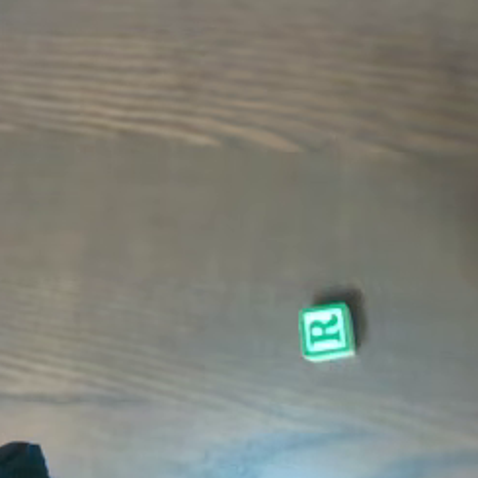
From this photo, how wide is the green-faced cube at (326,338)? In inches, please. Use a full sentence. Edge to edge, the green-faced cube at (326,338) spans 1.2 inches.
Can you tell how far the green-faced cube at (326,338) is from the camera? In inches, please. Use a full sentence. In this image, the depth of the green-faced cube at (326,338) is roughly 15.0 inches.
